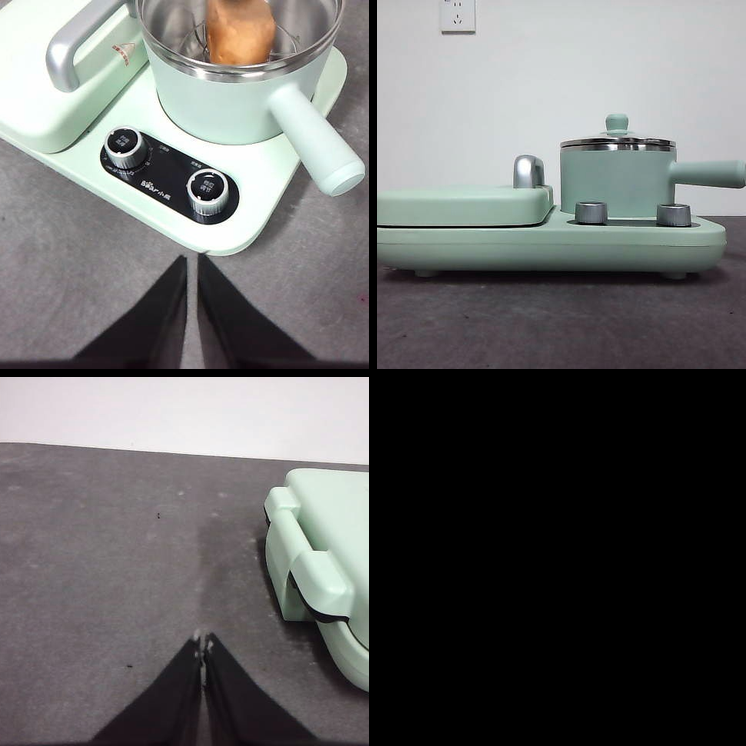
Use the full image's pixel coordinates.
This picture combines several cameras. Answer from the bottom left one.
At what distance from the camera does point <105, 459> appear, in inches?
24.6 in.

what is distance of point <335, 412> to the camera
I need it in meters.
0.645 m.

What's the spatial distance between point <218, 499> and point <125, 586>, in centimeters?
23.7 cm.

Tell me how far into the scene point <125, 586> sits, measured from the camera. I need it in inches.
13.0 in.

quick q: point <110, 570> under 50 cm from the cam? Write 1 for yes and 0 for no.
1

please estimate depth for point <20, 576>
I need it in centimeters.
33.5 cm.

